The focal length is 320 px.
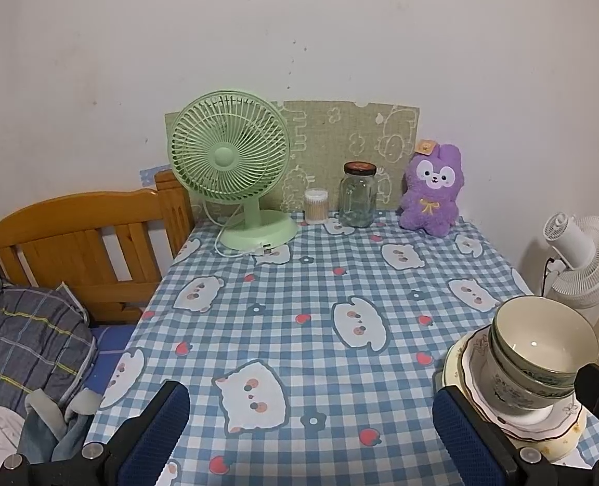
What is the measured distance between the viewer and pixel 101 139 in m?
0.690

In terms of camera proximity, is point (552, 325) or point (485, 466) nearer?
point (485, 466)

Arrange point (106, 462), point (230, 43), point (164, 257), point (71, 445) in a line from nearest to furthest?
1. point (106, 462)
2. point (71, 445)
3. point (230, 43)
4. point (164, 257)

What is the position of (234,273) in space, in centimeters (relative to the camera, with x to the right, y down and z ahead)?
(-11.9, 5.5, 57.3)

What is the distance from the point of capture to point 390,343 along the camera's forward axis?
1.344ft

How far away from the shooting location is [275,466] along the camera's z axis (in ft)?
0.861

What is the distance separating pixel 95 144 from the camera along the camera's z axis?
694 millimetres

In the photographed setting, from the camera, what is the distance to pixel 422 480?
0.235 meters

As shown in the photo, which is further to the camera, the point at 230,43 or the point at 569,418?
the point at 230,43

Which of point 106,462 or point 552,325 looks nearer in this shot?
point 106,462

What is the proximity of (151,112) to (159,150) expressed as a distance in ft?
0.331

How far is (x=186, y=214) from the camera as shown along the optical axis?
76.9 centimetres

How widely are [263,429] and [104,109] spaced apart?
2.616ft

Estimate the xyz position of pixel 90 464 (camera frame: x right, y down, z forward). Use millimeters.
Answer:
(-55, 53, 54)

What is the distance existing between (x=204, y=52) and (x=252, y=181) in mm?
364

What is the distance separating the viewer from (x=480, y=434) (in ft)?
0.227

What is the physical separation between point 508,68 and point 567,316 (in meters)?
0.673

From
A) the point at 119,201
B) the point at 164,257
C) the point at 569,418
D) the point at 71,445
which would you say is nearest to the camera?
the point at 569,418

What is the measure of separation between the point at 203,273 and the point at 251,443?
355 millimetres

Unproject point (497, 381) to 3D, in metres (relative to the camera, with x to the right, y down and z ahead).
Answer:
(0.200, 0.132, 0.254)

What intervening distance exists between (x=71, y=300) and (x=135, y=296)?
0.240 metres

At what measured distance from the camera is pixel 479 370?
31.1 centimetres

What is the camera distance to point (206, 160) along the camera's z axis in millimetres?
511
